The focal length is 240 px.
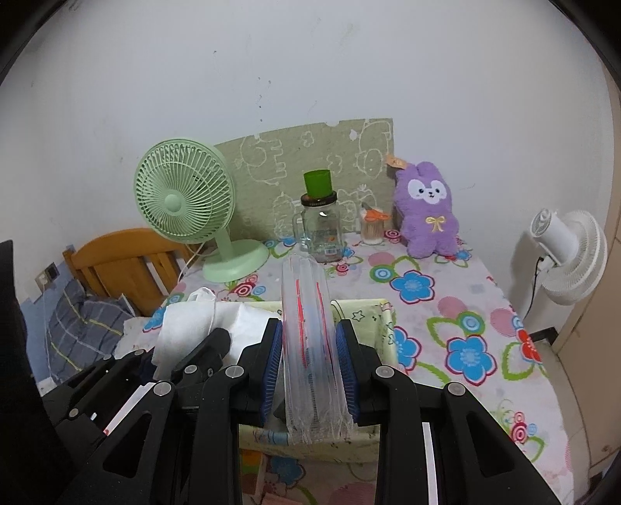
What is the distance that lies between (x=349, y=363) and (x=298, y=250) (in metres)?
0.498

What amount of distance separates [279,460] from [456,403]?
231 millimetres

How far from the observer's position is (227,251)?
54.2 cm

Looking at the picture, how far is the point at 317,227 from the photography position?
46.3 centimetres

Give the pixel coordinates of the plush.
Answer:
(427, 210)

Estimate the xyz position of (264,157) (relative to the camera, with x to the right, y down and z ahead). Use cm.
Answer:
(-10.9, -26.4, 53.4)

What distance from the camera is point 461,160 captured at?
0.470 meters

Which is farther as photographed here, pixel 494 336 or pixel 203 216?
pixel 203 216

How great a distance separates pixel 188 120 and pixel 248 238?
0.377 metres

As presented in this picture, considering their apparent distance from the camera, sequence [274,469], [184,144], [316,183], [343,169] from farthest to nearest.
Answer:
[343,169] → [316,183] → [184,144] → [274,469]

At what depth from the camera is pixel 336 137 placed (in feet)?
1.613

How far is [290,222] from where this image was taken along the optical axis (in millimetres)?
623

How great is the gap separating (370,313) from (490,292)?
272 mm

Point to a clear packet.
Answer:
(309, 350)

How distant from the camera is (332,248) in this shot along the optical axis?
0.485 meters

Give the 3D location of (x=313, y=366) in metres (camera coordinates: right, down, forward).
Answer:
(0.002, 0.049, 0.109)

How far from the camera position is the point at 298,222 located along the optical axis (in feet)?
2.035

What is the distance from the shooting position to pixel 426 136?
0.457m

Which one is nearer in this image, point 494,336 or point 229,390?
point 229,390

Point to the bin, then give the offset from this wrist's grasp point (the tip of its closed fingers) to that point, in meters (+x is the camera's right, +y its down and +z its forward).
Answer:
(382, 323), offset (0.075, 0.022, 0.103)
